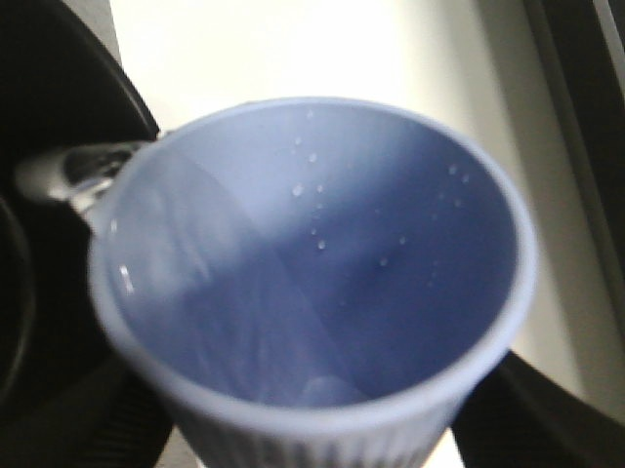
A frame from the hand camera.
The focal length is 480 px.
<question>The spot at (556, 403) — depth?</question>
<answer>0.078 m</answer>
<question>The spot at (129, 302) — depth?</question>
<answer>0.093 m</answer>
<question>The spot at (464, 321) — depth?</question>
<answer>0.104 m</answer>
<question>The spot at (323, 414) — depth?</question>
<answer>0.069 m</answer>
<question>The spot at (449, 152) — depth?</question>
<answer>0.121 m</answer>
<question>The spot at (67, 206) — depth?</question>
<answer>0.232 m</answer>
